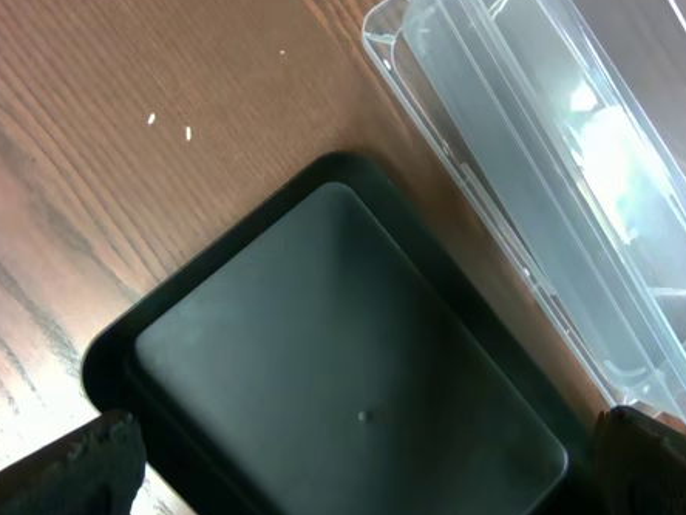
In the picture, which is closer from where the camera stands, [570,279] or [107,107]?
[107,107]

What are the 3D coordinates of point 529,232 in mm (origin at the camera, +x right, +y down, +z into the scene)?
(121, -16, 320)

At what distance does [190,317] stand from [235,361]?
3.6 cm

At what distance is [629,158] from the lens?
0.346 m

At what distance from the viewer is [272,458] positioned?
29.5 centimetres

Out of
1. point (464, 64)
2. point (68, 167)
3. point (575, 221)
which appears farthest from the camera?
point (68, 167)

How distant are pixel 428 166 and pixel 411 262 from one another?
0.063 meters

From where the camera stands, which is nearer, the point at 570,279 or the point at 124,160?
the point at 124,160

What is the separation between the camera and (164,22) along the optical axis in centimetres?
30.0

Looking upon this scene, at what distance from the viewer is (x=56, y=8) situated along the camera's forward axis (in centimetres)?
29.0

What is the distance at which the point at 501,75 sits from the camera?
224mm

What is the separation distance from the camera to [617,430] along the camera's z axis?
0.265ft

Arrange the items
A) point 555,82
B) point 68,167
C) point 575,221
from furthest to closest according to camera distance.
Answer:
1. point 555,82
2. point 68,167
3. point 575,221

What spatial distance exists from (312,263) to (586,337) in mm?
190

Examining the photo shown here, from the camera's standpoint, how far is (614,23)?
34.9 cm

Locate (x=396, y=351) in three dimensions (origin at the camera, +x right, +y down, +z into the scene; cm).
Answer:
(3.3, 5.8, 30.9)

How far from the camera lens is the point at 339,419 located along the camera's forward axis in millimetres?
302

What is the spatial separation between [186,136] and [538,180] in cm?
20.1

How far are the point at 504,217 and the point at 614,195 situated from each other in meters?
0.088

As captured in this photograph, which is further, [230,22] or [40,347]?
[230,22]

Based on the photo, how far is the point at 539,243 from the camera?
31.9cm

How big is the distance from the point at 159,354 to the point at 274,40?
19.9 cm

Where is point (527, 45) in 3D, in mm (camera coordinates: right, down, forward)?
(127, -145, 337)
